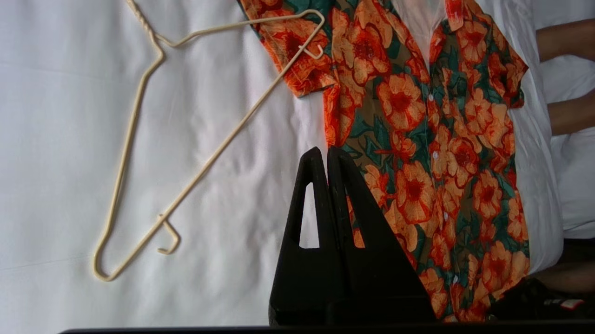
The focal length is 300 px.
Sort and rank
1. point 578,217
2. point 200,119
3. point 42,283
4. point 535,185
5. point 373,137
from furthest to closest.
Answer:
point 578,217 → point 535,185 → point 373,137 → point 200,119 → point 42,283

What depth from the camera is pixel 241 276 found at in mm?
327

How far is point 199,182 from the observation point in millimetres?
314

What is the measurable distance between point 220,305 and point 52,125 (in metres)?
0.228

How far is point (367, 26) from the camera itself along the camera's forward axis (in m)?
0.475

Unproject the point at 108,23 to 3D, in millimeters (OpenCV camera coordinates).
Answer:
(-179, -141, 284)

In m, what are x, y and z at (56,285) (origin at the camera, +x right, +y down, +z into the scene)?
(-0.194, 0.093, 0.242)

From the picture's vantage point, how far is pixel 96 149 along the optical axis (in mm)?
268

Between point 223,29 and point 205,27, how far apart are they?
0.022 metres

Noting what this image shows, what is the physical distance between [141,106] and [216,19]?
139 mm

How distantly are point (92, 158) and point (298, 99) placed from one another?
242 millimetres

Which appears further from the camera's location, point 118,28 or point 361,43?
point 361,43

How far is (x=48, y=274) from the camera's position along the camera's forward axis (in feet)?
0.786

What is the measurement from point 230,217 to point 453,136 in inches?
17.50

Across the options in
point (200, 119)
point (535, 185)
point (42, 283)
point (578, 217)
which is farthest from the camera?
point (578, 217)

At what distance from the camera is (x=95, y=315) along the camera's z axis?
0.830ft

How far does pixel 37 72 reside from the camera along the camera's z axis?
251 mm

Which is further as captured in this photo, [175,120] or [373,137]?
[373,137]

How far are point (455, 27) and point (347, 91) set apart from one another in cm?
32.4

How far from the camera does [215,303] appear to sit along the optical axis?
1.015 ft

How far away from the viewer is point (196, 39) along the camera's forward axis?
332mm

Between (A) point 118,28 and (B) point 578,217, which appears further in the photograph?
(B) point 578,217

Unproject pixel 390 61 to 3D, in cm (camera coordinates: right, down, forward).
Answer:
(15.6, -18.2, 49.5)
